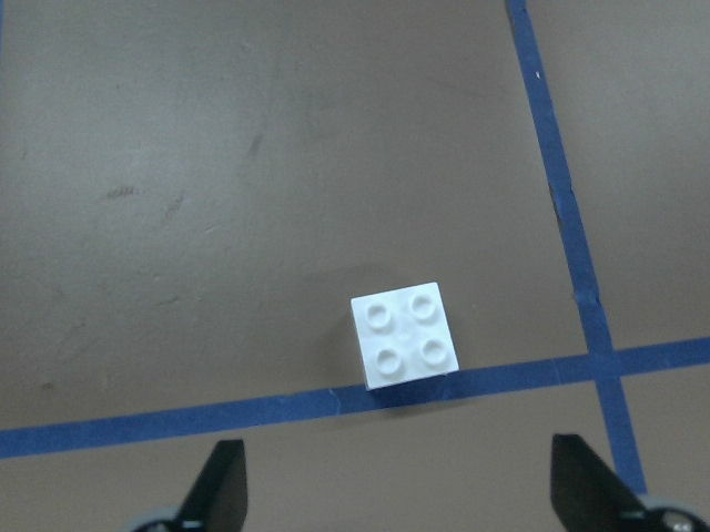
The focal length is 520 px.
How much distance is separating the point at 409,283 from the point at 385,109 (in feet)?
0.26

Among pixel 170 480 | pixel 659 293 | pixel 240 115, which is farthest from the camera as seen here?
pixel 240 115

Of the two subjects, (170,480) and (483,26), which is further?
(483,26)

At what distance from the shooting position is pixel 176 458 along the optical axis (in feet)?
0.60

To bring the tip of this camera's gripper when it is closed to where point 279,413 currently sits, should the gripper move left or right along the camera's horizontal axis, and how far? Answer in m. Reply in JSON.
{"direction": "left", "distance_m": 0.040}

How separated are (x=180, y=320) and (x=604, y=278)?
6.56 inches

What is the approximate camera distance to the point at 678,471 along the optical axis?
0.606 feet

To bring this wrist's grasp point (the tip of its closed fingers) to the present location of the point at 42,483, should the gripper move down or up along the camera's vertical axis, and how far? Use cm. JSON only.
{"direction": "down", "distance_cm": 1.9}

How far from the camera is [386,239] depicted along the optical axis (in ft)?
0.68

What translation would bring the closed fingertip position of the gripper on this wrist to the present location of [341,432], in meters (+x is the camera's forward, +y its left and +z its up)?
(0.027, 0.018, -0.003)

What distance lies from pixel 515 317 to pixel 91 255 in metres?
0.17

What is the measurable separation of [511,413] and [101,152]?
0.644 ft

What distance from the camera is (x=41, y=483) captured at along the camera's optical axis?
181mm

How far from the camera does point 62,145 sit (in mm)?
218

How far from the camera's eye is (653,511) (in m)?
0.11

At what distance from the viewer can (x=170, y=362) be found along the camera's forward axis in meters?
0.19

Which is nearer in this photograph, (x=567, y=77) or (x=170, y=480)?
(x=170, y=480)

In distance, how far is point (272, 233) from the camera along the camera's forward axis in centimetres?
20.9

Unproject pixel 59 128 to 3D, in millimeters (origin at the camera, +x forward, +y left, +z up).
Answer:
(221, 128, 59)

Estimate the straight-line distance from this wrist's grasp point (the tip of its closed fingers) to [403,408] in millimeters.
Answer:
30

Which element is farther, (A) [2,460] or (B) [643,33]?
(B) [643,33]

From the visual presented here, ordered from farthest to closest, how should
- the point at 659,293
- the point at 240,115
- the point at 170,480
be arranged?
the point at 240,115 → the point at 659,293 → the point at 170,480

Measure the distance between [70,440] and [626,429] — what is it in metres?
0.20

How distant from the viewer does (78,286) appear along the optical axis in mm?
201

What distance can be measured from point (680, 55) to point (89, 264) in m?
0.27

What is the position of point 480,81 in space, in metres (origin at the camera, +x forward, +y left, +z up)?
(0.230, -0.055, 0.082)

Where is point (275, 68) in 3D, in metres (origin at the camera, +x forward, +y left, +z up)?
(0.230, 0.036, 0.088)
